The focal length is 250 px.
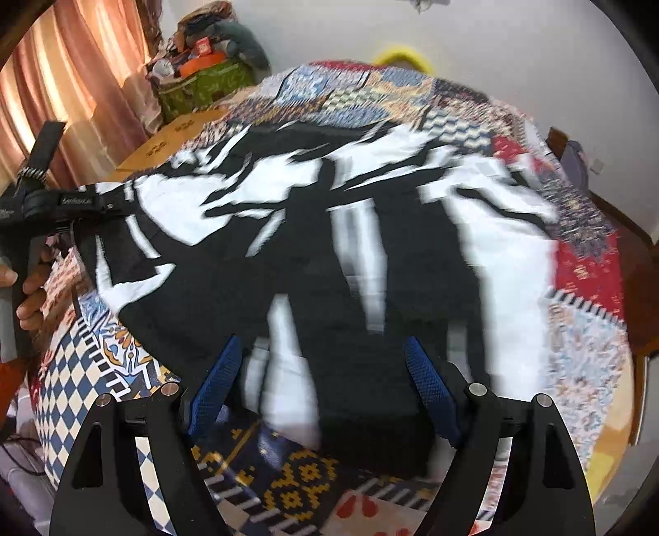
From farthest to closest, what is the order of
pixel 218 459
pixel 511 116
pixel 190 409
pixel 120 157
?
pixel 120 157 > pixel 511 116 > pixel 218 459 > pixel 190 409

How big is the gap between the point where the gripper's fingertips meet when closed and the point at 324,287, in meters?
0.03

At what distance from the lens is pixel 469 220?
0.15 m

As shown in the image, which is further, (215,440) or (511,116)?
(511,116)

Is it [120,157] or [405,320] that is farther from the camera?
[120,157]

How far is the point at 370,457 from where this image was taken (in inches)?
3.60

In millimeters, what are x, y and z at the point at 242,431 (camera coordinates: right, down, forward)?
(-39, 78, 104)

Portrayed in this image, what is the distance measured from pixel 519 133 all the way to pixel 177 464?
25.04 inches

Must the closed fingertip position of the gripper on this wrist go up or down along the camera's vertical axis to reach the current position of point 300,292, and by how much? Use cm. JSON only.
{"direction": "up", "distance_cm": 2.6}

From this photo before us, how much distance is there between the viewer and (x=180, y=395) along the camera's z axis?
68mm

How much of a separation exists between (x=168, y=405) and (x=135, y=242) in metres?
0.18

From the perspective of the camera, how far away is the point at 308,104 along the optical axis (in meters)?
0.48

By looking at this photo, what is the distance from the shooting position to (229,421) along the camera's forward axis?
0.348ft

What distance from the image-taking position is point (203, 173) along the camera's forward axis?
0.812 feet

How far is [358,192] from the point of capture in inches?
7.27

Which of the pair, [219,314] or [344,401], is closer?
[344,401]

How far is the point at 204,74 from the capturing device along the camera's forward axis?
1016mm

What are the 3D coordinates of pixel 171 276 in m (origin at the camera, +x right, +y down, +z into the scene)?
(-0.104, 0.002, 0.155)

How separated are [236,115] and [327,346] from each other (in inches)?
23.97

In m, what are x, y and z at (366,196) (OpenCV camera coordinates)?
(0.033, -0.057, 0.180)

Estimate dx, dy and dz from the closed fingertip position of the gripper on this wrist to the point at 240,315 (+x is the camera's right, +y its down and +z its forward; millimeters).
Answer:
(-46, -13, 6)

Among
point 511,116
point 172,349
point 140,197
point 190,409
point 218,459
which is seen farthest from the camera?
point 511,116

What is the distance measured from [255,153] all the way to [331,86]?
0.42 m

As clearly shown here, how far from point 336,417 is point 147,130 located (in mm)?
1942

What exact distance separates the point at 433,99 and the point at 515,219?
46.6 centimetres

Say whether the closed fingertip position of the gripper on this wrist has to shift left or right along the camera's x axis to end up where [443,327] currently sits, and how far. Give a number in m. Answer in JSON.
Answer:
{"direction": "right", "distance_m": 0.061}

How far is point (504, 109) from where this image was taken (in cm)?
37.9
